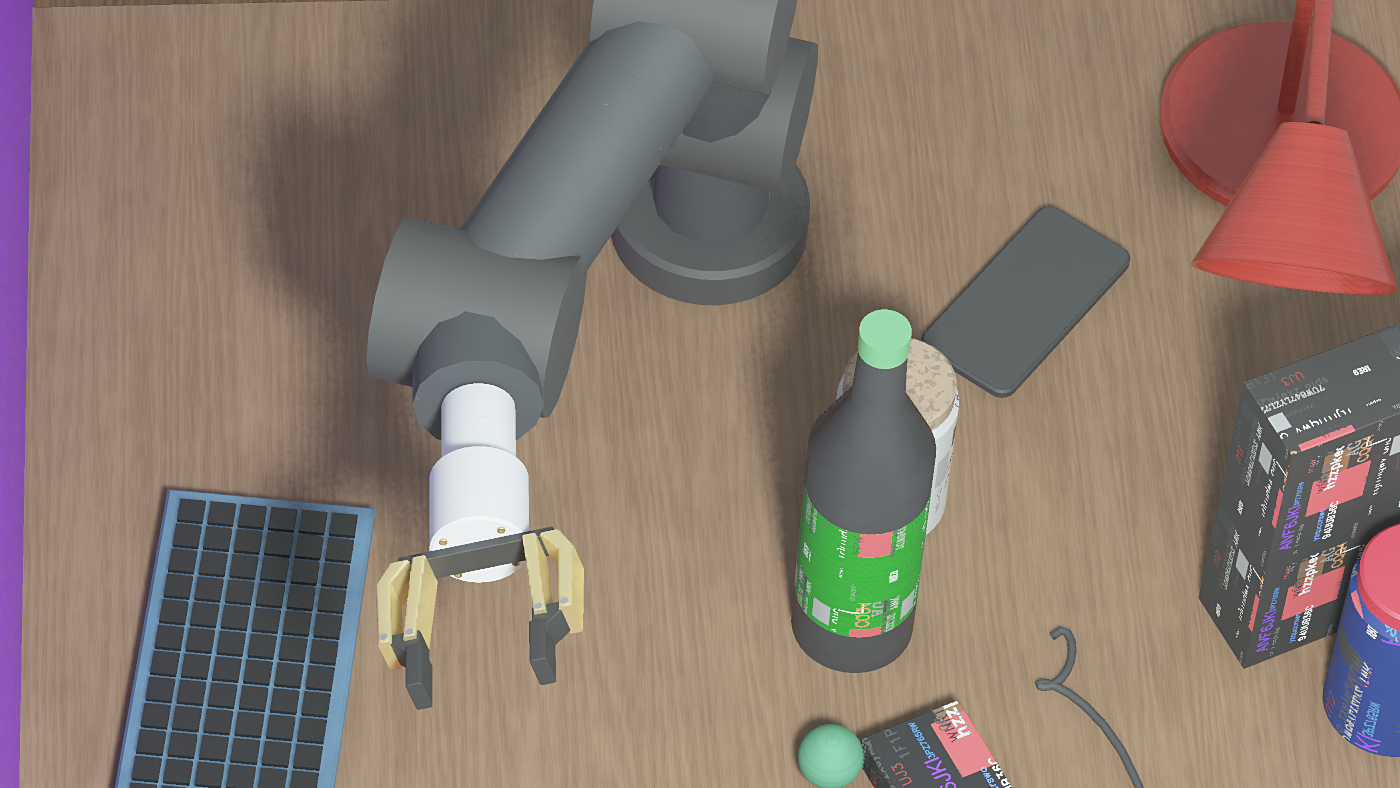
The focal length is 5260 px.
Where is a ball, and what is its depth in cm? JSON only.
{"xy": [830, 756], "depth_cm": 315.9}
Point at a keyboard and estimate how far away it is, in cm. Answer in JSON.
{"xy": [247, 644], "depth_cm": 321.7}
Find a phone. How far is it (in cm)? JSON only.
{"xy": [1026, 301], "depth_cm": 340.4}
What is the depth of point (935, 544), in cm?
329.8
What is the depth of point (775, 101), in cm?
327.7
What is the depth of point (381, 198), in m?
3.443
